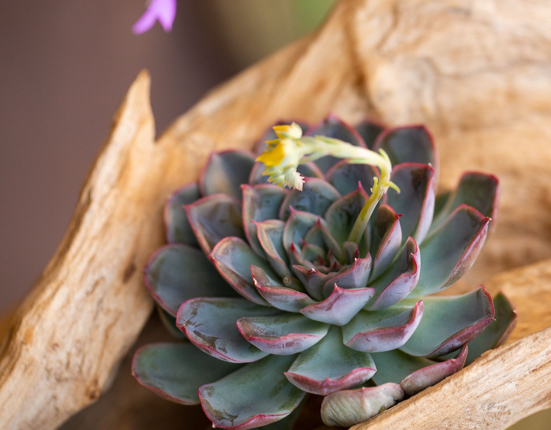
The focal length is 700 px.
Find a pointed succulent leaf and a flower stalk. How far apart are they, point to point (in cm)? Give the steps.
Pointed succulent leaf: at (177, 370), depth ~ 20.7 cm
Flower stalk: at (316, 150), depth ~ 15.8 cm
Difference in the image plane ~ 7.1 cm
Depth difference = 20.7 - 15.8 = 4.9 cm
Straight-line distance = sqrt(difference in the image plane**2 + depth difference**2) = sqrt(7.1**2 + 4.9**2) = 8.6 cm
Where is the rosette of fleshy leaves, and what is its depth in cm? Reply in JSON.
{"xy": [319, 284], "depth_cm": 19.3}
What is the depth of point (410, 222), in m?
0.204
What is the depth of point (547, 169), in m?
0.244
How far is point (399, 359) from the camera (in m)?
0.194
